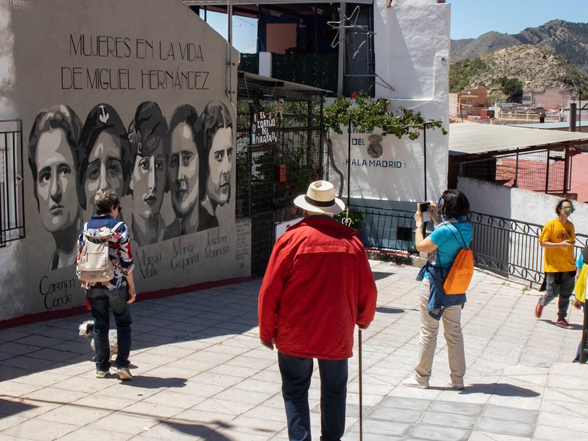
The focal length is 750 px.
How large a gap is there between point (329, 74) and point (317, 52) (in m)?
2.42

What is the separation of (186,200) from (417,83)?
8.31 m

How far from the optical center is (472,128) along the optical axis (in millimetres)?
23585

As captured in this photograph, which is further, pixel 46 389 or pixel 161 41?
pixel 161 41

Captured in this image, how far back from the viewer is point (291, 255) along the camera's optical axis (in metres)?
4.69

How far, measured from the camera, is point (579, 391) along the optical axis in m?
6.71

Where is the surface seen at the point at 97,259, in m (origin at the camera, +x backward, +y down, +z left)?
(-6.10, 0.32, 1.60)

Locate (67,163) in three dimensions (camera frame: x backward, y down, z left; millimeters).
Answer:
(-8617, -665, 2618)

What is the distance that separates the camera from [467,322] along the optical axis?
1094cm

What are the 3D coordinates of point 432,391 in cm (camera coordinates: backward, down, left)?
(-684, 154, -124)

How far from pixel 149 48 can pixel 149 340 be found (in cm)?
417

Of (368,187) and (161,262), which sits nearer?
(161,262)

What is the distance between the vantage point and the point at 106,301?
251 inches

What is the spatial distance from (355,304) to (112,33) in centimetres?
596

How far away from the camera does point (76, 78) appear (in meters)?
8.75

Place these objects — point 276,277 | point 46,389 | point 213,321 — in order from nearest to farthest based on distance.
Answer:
point 276,277, point 46,389, point 213,321

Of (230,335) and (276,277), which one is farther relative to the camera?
(230,335)

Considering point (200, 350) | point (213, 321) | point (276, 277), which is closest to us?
point (276, 277)

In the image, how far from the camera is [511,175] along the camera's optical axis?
73.2 feet

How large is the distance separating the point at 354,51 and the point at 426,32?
5.83ft

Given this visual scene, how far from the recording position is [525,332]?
1054 cm

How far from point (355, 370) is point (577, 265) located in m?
3.11

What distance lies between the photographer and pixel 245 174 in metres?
12.8
